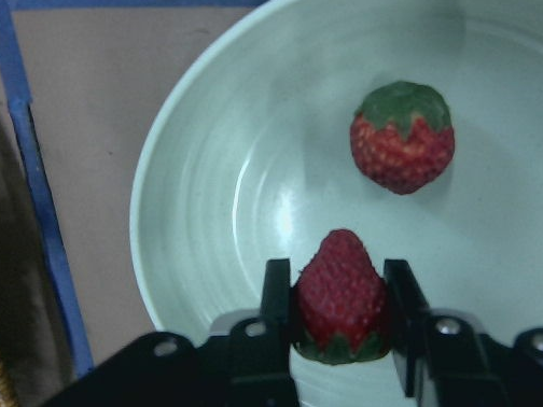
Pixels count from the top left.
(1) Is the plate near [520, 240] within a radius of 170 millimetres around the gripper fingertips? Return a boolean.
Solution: true
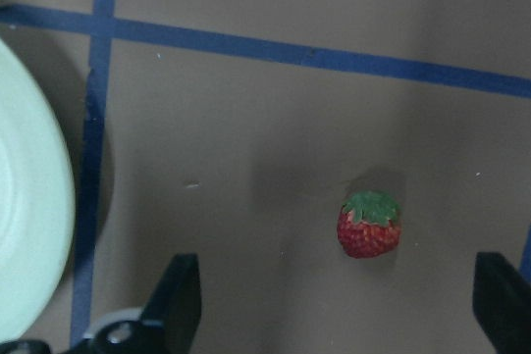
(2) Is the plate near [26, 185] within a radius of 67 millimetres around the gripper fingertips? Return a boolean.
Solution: false
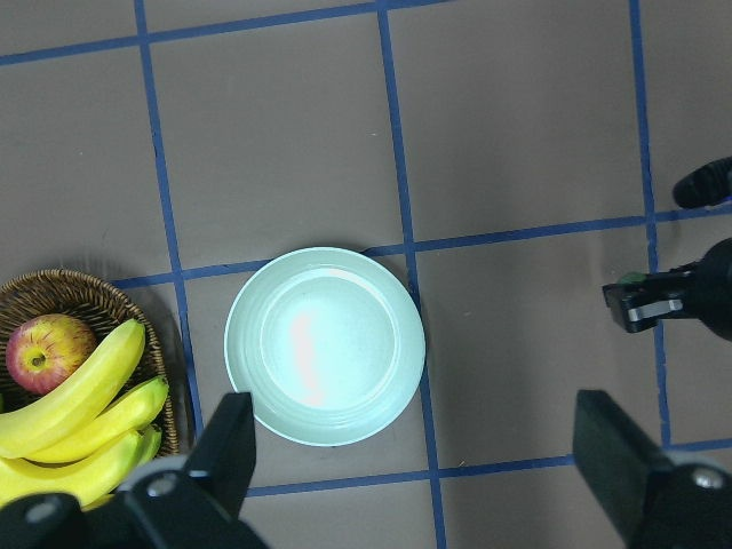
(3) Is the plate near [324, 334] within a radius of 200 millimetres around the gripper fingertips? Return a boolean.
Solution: false
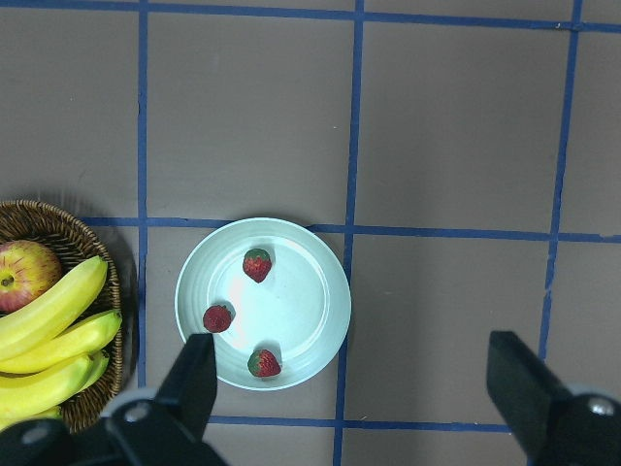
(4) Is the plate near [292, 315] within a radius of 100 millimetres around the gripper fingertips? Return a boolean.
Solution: false
